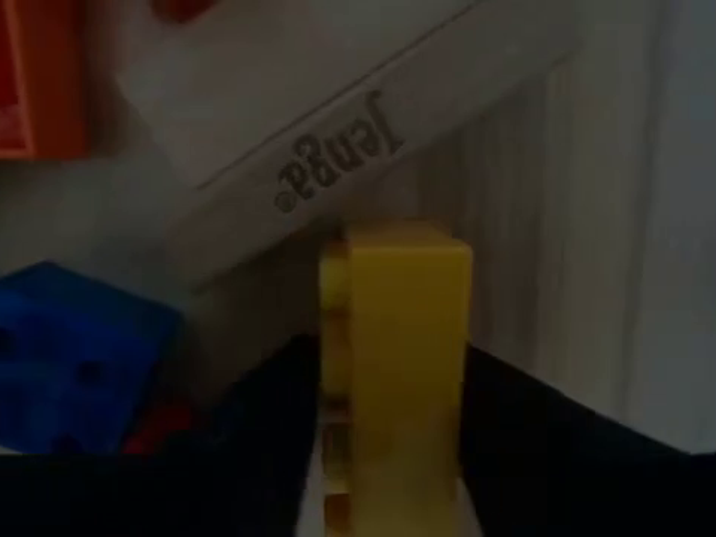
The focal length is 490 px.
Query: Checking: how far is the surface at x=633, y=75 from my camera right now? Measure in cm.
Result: roughly 10.6 cm
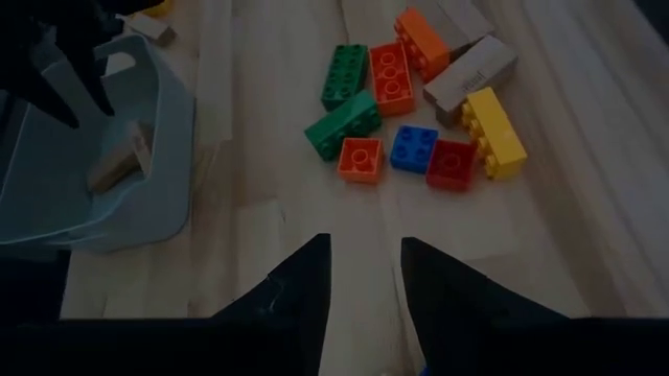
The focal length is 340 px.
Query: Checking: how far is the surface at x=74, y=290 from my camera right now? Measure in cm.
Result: roughly 34.2 cm
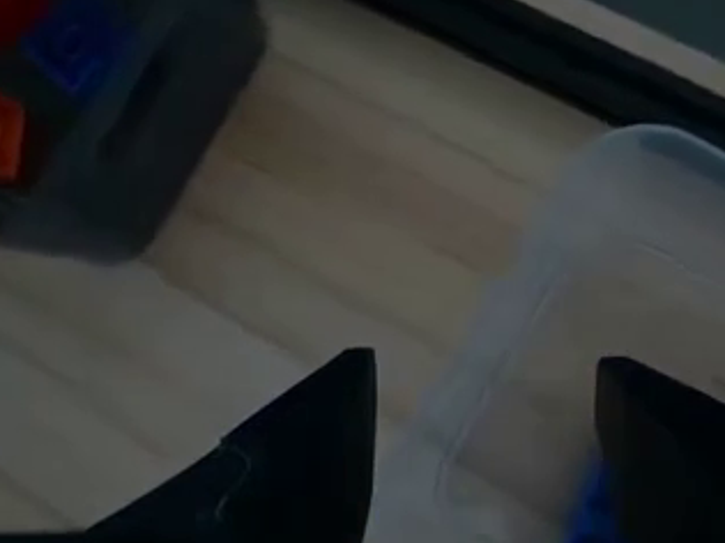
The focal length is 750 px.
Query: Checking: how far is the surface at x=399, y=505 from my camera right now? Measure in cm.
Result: roughly 26.1 cm
